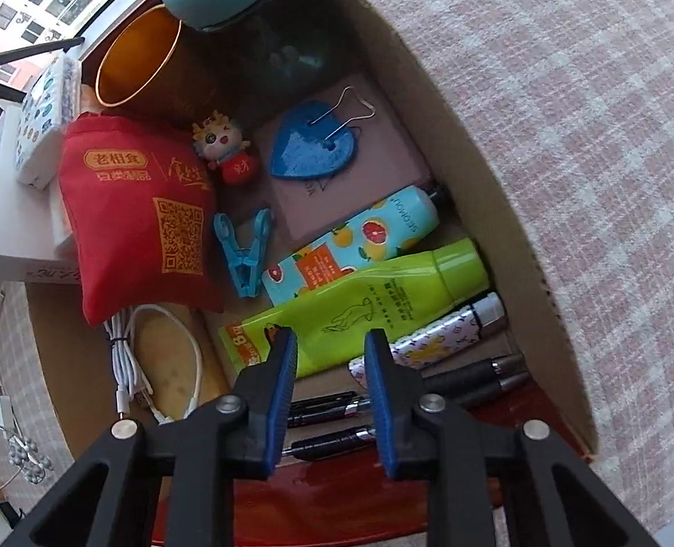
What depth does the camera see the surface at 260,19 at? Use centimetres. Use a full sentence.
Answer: The distance between the lens and the surface at 260,19 is 13.5 cm.
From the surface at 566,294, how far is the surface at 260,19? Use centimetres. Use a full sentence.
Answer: The distance separating the surface at 566,294 and the surface at 260,19 is roughly 21.3 cm.
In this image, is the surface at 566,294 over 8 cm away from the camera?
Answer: Yes.
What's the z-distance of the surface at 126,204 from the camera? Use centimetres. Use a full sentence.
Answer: The depth of the surface at 126,204 is 13.0 cm.
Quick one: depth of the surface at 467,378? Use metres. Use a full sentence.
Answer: The surface at 467,378 sits 0.159 m from the camera.
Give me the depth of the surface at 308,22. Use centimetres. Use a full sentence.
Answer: The camera is separated from the surface at 308,22 by 15.2 cm.
